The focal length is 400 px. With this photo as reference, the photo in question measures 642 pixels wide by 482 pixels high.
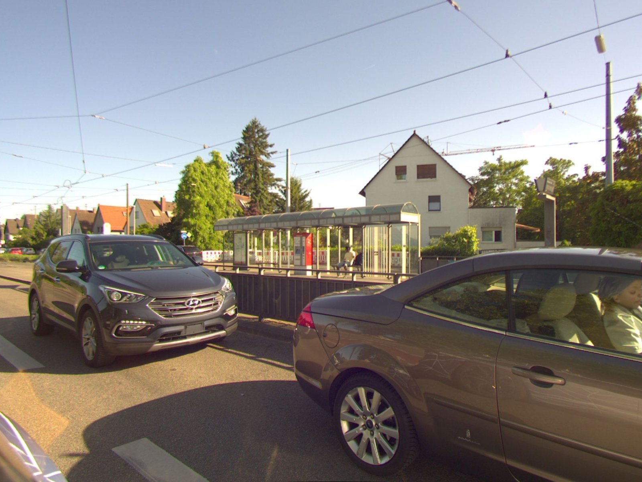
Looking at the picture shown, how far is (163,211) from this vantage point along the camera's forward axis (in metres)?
75.5

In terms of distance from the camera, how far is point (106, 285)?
507cm

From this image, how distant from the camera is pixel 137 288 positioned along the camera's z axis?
4891 millimetres

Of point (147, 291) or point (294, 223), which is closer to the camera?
point (147, 291)

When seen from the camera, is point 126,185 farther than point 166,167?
Yes

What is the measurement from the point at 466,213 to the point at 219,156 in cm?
3092

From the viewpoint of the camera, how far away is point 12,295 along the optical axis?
13195 millimetres

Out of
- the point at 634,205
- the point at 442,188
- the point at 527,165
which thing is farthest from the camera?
the point at 527,165

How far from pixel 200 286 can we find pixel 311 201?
59.9 m

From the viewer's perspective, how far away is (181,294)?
5011mm

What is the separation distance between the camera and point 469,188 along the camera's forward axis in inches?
1365

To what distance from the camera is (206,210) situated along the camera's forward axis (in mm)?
45218

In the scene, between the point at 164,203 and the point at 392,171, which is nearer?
the point at 392,171

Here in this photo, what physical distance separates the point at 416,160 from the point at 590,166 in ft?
47.7

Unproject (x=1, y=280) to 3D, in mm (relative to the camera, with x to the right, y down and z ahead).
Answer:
(-15000, 1807, 19457)

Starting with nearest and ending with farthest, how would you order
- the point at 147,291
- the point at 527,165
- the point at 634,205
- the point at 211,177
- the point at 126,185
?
the point at 147,291, the point at 634,205, the point at 211,177, the point at 527,165, the point at 126,185

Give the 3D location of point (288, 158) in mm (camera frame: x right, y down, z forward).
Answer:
(-3007, -7553, 37840)

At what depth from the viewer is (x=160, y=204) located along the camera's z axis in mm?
75377

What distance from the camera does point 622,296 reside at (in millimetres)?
2531

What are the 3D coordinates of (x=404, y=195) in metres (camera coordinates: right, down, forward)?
(7.64, -4.08, 36.28)

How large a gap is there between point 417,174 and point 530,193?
23.8 metres

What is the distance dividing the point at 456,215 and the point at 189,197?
29.5 meters

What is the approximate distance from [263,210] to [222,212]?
25.7 feet
